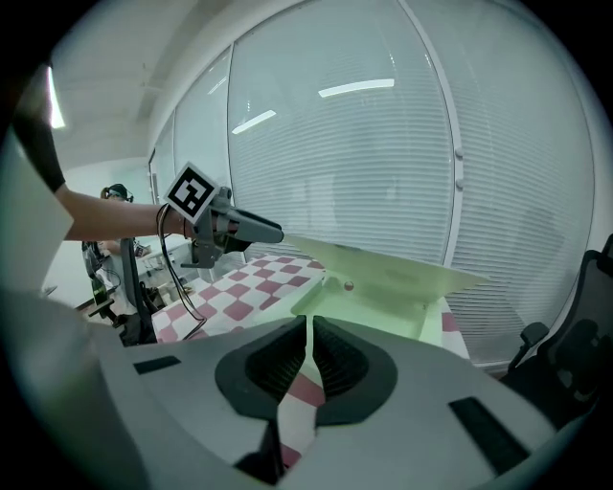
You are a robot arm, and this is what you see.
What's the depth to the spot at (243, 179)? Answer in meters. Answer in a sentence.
The photo places the spot at (243, 179) at a depth of 0.765 meters.
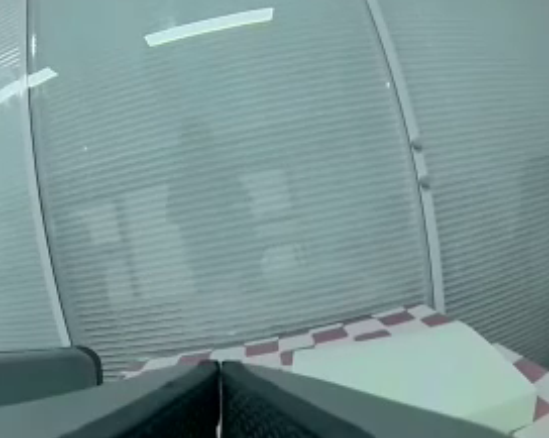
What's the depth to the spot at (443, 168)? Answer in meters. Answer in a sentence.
The photo places the spot at (443, 168) at a depth of 0.849 meters.
